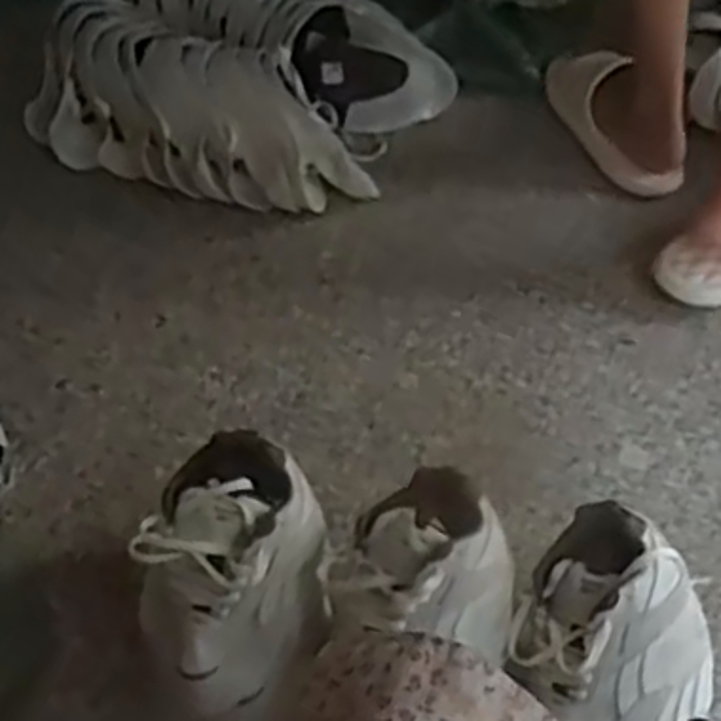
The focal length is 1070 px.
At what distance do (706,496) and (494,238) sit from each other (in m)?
0.428

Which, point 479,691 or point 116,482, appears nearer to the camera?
point 479,691

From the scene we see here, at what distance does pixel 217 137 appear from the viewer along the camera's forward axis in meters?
1.320

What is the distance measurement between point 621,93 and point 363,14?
0.359m

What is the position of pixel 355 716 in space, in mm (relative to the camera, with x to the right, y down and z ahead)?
(-2, 158, 469)

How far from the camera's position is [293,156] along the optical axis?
51.46 inches

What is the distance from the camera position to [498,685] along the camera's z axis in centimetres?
47.6

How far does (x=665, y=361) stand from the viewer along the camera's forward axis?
1.192m

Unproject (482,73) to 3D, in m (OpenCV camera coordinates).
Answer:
(0.174, -0.405, 1.530)

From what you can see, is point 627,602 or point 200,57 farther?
point 200,57

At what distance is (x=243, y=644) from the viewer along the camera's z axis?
2.911ft

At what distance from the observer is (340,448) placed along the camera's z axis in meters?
1.131

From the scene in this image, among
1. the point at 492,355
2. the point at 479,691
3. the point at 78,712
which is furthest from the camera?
the point at 492,355

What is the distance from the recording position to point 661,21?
125.3 cm

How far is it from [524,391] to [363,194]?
1.171 ft

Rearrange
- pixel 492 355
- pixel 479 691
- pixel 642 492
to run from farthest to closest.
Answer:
pixel 492 355
pixel 642 492
pixel 479 691

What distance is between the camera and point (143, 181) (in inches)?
54.60

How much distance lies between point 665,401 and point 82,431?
0.627 metres

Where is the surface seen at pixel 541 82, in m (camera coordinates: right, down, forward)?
(0.253, -0.384, 1.498)

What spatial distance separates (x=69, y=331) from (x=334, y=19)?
568 millimetres

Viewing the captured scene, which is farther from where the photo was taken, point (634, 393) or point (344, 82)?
point (344, 82)

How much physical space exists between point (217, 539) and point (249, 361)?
0.361 meters

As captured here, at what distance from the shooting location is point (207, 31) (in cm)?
147.1
